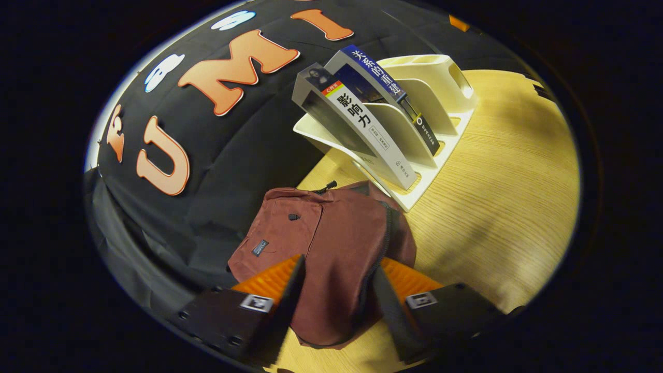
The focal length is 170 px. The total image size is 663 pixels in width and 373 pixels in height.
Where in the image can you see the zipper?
(388, 234)

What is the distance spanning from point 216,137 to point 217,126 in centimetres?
4.7

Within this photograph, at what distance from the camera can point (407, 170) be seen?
0.780 feet

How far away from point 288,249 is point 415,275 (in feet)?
0.829

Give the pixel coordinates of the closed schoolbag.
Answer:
(332, 249)

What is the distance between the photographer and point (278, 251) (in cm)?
30.6

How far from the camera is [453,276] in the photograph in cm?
12.1

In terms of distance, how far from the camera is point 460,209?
163mm

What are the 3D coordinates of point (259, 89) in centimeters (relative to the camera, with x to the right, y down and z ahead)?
(-24.3, -39.2, 43.4)

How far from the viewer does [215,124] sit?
430 mm

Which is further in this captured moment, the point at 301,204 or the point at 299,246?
the point at 301,204

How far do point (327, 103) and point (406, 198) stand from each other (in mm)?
192

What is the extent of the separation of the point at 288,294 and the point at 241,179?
58.9 centimetres

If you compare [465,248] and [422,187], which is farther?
[422,187]

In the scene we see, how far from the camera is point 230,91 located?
0.392 metres

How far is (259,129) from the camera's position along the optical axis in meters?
0.506

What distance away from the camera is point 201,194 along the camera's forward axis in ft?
1.715

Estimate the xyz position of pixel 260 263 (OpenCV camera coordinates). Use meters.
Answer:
(-0.151, 0.179, 0.303)

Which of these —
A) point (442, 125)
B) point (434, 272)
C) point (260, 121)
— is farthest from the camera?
point (260, 121)
